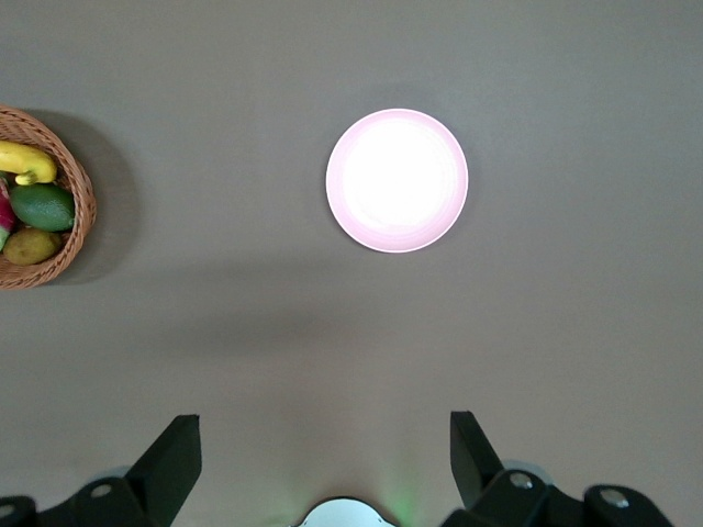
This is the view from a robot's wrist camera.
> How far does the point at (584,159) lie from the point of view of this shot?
approximately 24.0 in
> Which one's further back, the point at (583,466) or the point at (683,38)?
the point at (583,466)
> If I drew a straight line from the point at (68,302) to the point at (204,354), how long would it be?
approximately 8.8 in
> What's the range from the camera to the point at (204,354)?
approximately 26.3 in
